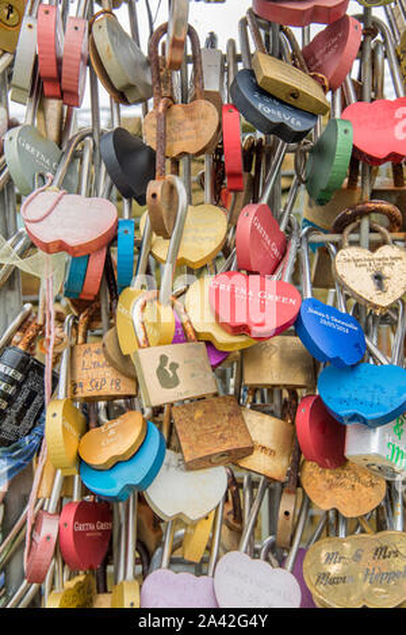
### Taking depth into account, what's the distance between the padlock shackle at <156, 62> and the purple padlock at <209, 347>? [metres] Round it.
0.14 m

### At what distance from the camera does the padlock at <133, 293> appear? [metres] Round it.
0.51 m

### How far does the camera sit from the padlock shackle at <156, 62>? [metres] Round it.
0.52 m

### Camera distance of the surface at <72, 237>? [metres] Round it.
0.50 m

